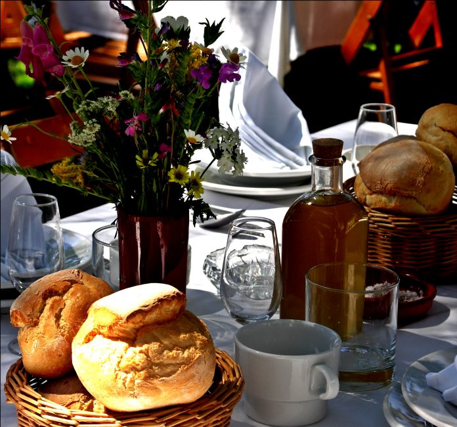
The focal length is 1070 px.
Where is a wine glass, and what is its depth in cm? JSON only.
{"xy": [33, 243], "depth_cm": 122.4}
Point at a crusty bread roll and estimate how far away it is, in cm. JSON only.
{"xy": [144, 350], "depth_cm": 92.9}
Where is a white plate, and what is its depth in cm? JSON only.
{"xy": [251, 190], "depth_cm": 163.6}
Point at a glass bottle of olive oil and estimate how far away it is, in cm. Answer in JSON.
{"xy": [320, 226], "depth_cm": 114.2}
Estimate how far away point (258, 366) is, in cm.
99.9
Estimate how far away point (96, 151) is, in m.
1.092
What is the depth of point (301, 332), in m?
1.054
